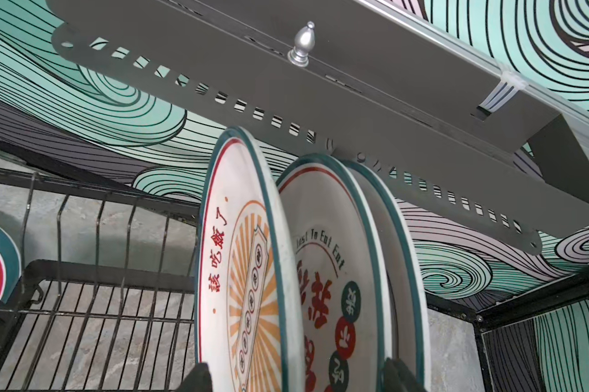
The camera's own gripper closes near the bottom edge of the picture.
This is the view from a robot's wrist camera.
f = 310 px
the sunburst plate at <249, 302> left or right of hand:
left
the sunburst plate at <249, 302> forward offset from fingertips along the gripper's pointing direction:
5.6 cm
fingertips → the red-marked plate at <324, 312>:
5.7 cm
